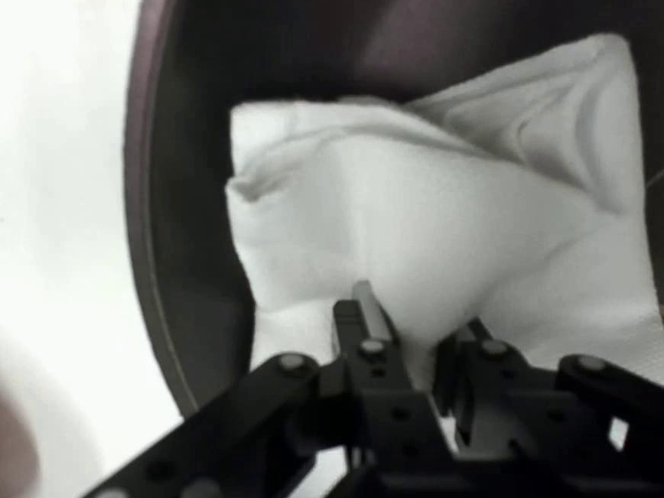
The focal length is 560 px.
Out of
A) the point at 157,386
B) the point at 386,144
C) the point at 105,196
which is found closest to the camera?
the point at 386,144

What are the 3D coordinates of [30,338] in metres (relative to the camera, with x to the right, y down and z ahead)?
(-0.133, 0.039, 0.238)

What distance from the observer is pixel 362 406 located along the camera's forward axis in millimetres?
101

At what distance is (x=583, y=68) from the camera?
0.488 ft

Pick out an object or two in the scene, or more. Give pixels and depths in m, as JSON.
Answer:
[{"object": "towel", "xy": [416, 206], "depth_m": 0.145}]

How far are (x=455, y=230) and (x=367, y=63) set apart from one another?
0.054 metres

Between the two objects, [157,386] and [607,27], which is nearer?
[607,27]

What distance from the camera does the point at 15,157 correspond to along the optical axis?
0.195m

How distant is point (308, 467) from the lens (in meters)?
0.125

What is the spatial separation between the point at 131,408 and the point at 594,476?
21.4 cm

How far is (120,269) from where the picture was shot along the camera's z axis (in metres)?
0.212

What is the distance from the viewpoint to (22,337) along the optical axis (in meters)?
0.239

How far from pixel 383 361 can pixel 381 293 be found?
3.1 centimetres

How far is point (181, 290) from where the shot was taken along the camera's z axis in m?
0.163

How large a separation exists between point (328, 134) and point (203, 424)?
8.4 centimetres

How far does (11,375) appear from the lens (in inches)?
9.94

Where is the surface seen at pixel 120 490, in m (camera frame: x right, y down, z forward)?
(-0.033, 0.037, 0.084)

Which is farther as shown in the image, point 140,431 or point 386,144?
point 140,431
